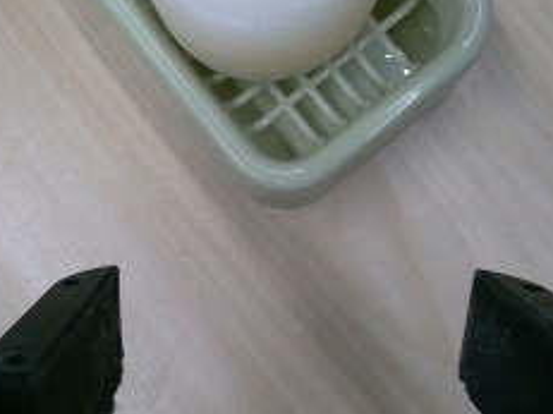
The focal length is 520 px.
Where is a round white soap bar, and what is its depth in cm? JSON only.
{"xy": [262, 25], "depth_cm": 12.3}
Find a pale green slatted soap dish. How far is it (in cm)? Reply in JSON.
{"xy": [293, 128], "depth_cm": 16.1}
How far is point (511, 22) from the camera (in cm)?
16.7
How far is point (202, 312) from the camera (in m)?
0.177
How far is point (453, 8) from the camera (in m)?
0.141
